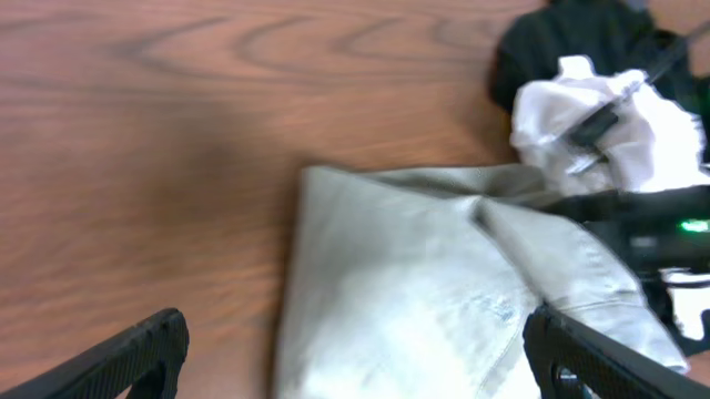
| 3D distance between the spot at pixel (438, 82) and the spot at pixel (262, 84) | 20cm. |
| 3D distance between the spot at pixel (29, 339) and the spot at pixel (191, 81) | 21cm. |
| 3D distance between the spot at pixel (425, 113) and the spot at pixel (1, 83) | 36cm. |
